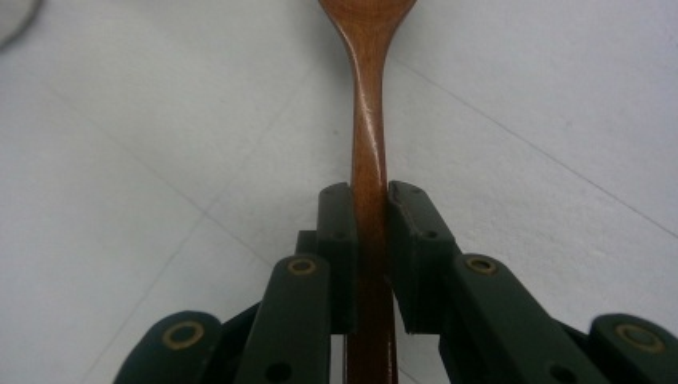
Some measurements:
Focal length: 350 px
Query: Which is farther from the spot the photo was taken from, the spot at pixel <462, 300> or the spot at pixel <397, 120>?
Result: The spot at pixel <397, 120>
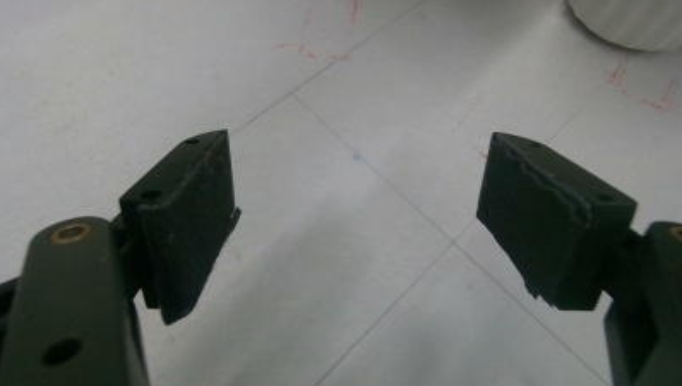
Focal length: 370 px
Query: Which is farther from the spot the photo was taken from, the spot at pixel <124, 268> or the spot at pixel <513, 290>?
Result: The spot at pixel <513, 290>
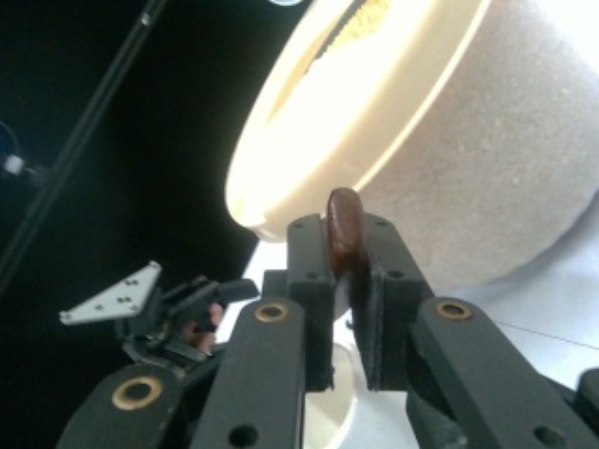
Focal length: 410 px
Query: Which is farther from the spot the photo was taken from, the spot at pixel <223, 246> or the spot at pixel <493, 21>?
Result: The spot at pixel <223, 246>
